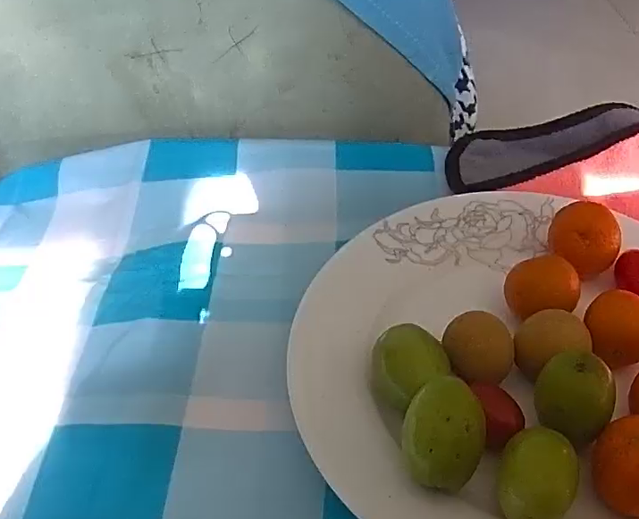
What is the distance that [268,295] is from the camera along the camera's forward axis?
0.301m

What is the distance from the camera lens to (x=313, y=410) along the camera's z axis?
0.231m

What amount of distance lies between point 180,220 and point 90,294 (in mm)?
65

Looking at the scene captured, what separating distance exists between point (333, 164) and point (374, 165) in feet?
0.075

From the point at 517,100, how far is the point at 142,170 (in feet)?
2.835

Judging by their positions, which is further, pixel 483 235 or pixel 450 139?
pixel 450 139

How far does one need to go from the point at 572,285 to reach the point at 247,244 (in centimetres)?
15.9

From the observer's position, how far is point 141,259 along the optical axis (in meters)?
0.330

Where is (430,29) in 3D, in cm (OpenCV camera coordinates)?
(6.5, -13.0, 35.7)

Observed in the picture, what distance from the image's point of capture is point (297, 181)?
367 millimetres

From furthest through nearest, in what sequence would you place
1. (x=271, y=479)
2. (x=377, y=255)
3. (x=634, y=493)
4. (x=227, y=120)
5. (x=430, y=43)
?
(x=227, y=120) → (x=430, y=43) → (x=377, y=255) → (x=271, y=479) → (x=634, y=493)

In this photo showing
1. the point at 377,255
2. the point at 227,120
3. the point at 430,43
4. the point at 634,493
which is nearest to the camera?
the point at 634,493

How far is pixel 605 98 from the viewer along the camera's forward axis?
1093mm

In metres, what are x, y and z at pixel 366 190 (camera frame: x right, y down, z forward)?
(0.026, -0.037, 0.359)

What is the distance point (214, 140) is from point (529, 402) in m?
0.248

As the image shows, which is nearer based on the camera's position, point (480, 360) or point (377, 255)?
point (480, 360)

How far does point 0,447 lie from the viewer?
246mm

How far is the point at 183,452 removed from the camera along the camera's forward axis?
23.7cm

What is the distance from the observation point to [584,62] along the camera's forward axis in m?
1.199

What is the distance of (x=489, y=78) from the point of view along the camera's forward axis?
115.6cm

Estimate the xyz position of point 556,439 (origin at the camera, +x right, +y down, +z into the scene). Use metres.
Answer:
(0.077, 0.053, 0.199)

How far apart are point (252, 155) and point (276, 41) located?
0.069 meters

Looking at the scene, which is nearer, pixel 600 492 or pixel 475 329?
pixel 600 492
